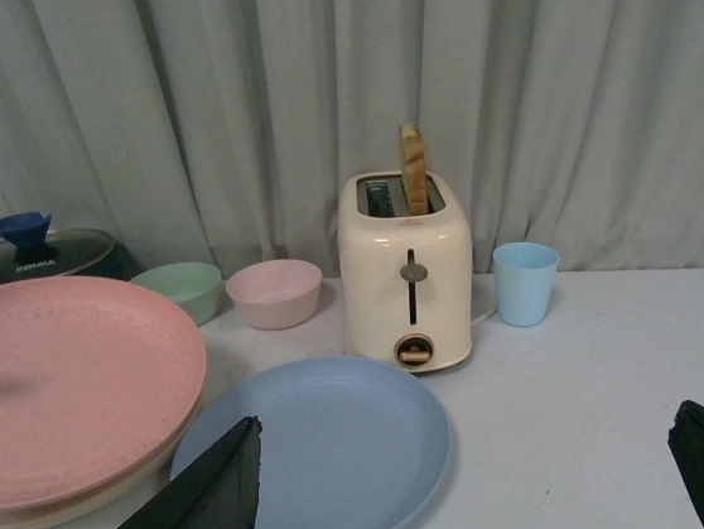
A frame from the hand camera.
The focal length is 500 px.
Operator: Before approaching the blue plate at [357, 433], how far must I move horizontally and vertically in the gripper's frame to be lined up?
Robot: 0.051m left and 0.256m down.
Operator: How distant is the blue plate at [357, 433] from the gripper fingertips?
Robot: 0.367m.
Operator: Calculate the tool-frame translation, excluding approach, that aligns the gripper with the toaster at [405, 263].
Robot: 0.008m left and 0.125m down.
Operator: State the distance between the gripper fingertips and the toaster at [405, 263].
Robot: 0.362m.
